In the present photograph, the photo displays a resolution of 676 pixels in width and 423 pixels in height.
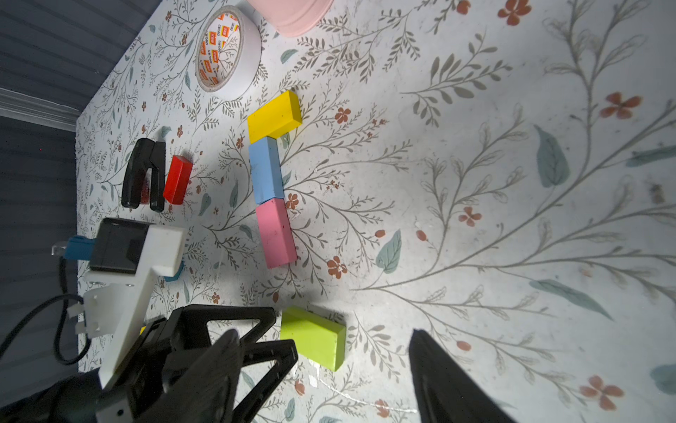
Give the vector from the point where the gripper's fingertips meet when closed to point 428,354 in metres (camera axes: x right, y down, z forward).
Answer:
(0.033, -0.005, -0.016)

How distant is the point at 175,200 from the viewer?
0.339m

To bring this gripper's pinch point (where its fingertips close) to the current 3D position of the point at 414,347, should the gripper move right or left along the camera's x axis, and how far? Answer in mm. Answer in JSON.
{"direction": "right", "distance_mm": 33}

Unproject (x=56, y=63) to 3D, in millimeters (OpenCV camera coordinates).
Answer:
(-609, -301, 529)

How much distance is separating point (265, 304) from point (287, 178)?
0.415ft

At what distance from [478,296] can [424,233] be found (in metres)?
0.050

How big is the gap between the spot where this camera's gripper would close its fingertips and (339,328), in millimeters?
112

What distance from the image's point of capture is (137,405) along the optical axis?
0.129m

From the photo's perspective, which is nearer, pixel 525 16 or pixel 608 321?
pixel 608 321

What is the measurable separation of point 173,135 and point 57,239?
0.546 m

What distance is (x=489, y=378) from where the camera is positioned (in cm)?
15.0

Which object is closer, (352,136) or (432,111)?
(432,111)

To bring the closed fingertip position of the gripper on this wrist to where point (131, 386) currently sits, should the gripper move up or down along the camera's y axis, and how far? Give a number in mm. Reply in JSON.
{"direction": "down", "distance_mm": 41}

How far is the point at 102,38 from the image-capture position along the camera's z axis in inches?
19.50

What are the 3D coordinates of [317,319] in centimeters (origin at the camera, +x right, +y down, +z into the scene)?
(-0.9, 9.1, 20.8)

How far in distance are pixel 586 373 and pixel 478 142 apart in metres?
0.134

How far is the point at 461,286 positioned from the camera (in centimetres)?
16.0

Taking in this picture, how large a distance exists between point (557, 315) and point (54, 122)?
3.462 feet

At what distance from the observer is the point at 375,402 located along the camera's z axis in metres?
0.187

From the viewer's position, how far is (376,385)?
0.188 m

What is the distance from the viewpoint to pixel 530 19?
14.6 cm

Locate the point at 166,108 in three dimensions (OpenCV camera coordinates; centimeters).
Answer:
(-26.0, -14.9, 38.2)

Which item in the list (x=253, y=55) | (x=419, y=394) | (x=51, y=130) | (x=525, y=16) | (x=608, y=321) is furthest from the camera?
(x=51, y=130)

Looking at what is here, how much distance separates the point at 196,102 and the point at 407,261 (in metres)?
0.343

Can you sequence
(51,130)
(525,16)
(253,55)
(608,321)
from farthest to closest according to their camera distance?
1. (51,130)
2. (253,55)
3. (525,16)
4. (608,321)

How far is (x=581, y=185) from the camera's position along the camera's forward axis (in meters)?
0.132

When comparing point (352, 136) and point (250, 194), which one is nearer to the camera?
point (352, 136)
